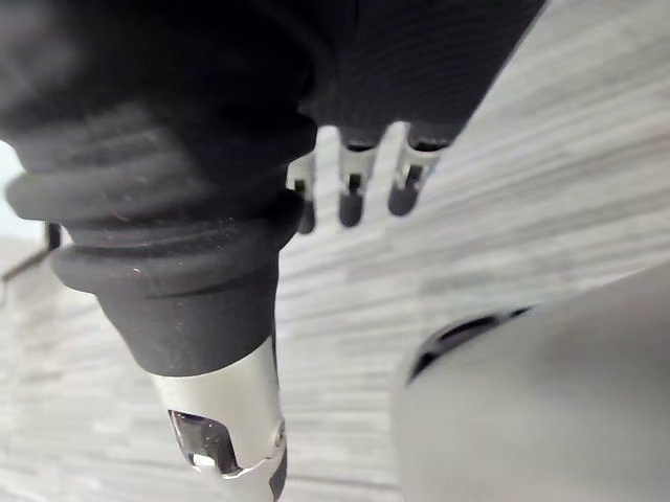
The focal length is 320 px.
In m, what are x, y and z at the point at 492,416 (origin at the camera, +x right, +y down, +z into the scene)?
(0.091, 0.084, 0.174)

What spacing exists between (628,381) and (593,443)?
0.033m

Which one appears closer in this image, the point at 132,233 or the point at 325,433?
the point at 132,233

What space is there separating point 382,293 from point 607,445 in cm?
45.4

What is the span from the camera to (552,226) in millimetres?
475

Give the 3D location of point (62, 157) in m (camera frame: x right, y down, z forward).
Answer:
(-0.036, -0.015, 0.043)

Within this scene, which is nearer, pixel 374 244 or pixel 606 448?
pixel 606 448

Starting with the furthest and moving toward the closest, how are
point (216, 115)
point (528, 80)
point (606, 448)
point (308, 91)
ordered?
1. point (528, 80)
2. point (606, 448)
3. point (308, 91)
4. point (216, 115)

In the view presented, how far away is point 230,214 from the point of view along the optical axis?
0.181 feet

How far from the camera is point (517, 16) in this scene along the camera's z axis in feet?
0.221

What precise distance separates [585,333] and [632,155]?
442 mm

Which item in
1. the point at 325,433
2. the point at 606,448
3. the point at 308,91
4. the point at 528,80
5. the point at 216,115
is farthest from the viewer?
the point at 325,433

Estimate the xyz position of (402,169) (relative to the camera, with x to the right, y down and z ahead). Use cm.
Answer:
(3.9, -4.9, 16.3)

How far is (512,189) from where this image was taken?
0.507 metres

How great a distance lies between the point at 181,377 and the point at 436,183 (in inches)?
22.79

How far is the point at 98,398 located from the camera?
1.019 meters

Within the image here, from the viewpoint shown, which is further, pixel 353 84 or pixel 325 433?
pixel 325 433

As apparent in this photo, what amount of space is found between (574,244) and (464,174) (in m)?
0.197

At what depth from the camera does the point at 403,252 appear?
22.97 inches

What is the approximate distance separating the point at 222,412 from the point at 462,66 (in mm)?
102

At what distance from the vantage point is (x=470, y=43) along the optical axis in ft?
0.244

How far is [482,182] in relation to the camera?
1.746 feet

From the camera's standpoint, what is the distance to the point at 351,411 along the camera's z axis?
59.4 cm
